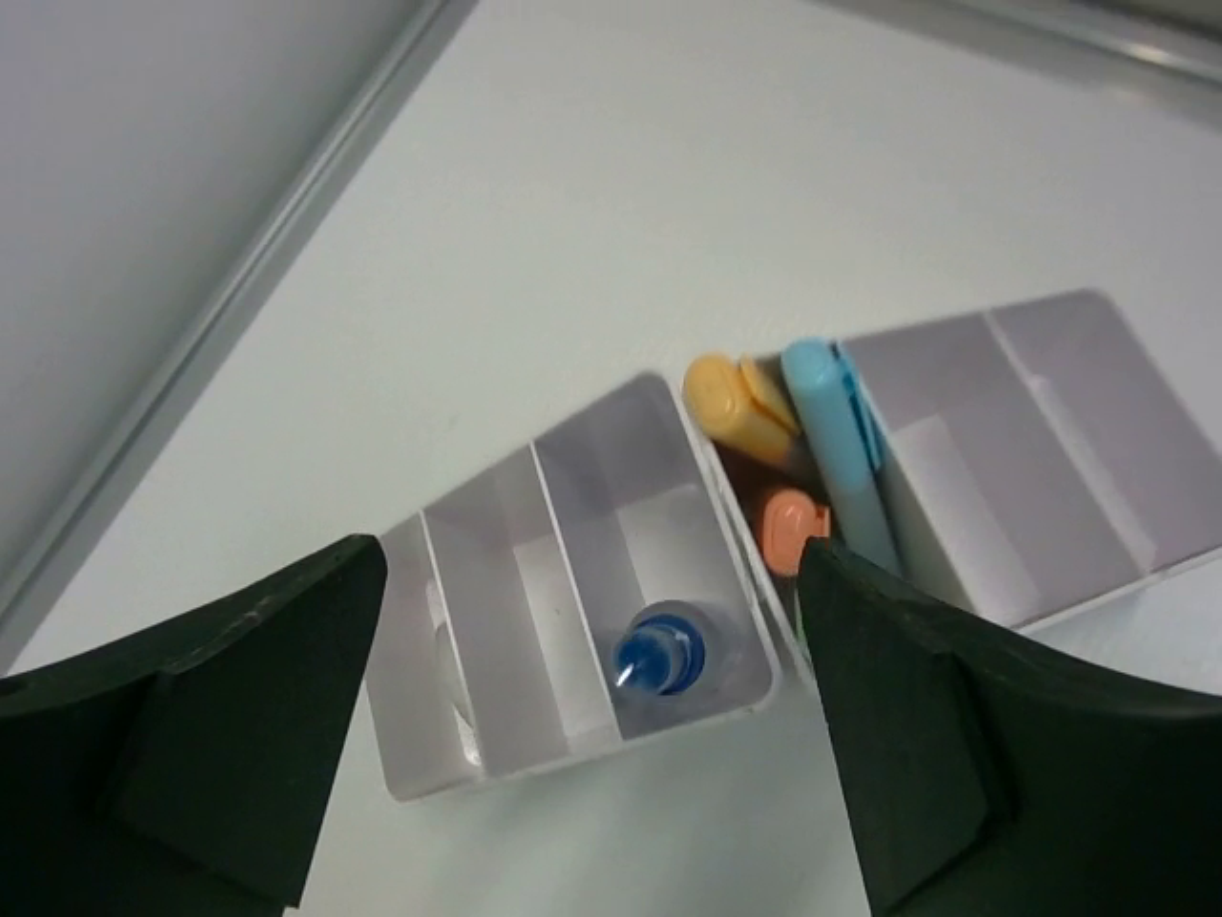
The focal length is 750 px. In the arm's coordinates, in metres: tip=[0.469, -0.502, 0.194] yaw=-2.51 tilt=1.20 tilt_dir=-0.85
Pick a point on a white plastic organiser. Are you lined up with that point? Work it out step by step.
White plastic organiser: at (531, 564)
Spot straight below the gripper: (698, 629)
Gap right in the picture: about -0.073 m
Gap up in the picture: about 0.030 m
Picture right, in the arm's axes = (cos(yaw), sin(yaw)) = (cos(-2.51), sin(-2.51)) = (-0.807, -0.590)
Picture up, in the arm's axes = (-sin(yaw), cos(yaw)) = (0.590, -0.807)
Move = gap right * picture right + gap up * picture up = -0.073 * (-0.807, -0.590) + 0.030 * (0.590, -0.807) = (0.077, 0.019) m
New position = tip + move = (0.469, -0.502) + (0.077, 0.019) = (0.546, -0.483) m
Distance to move = sqrt(0.077^2 + 0.019^2) = 0.079 m
Lined up (within 0.02 m)? 0.079 >= 0.02, so no
